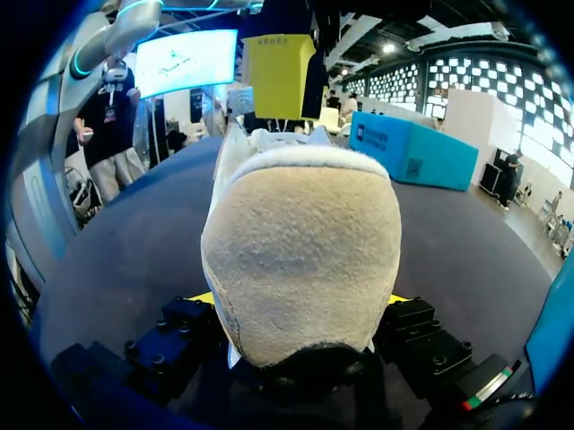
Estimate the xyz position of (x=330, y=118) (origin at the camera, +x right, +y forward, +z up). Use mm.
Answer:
(499, 2720, 1650)

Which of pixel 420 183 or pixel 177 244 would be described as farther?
pixel 420 183

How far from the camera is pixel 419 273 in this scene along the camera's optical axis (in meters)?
0.162

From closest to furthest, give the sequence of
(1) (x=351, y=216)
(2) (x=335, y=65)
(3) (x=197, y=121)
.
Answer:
(1) (x=351, y=216) < (3) (x=197, y=121) < (2) (x=335, y=65)

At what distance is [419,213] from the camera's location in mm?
267

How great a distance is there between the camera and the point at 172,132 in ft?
8.368

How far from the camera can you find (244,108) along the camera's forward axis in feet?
8.383

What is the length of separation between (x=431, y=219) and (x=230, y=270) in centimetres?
31.3

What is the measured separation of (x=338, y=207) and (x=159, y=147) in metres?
3.190

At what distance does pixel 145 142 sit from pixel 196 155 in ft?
7.253

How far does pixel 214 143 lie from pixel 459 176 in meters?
0.831

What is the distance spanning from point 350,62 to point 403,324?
27.335 ft

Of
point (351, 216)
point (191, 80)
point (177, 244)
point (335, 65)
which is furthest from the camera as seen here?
point (335, 65)

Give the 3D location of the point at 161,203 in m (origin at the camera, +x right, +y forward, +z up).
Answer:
(-0.227, 0.250, 0.027)

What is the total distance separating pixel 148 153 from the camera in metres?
1.758

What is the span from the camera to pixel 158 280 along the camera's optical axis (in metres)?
0.135

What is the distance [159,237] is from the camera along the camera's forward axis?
18.4cm

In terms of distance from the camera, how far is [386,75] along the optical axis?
5.128 meters

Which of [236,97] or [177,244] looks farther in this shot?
[236,97]

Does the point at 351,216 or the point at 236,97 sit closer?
the point at 351,216

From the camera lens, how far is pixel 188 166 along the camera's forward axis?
0.407m

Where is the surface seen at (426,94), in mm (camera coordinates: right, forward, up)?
(4252, 4189, 4228)
